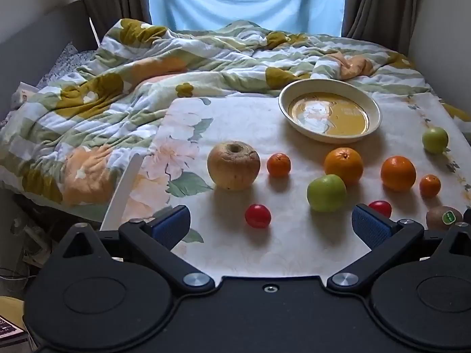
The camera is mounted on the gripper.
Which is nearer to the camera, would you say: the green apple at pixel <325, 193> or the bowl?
The green apple, it seems.
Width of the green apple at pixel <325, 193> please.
5.1 cm wide.
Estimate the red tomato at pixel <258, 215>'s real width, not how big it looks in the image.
Best guess: 3.2 cm.
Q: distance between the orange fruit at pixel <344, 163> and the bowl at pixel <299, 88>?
About 23.5 cm.
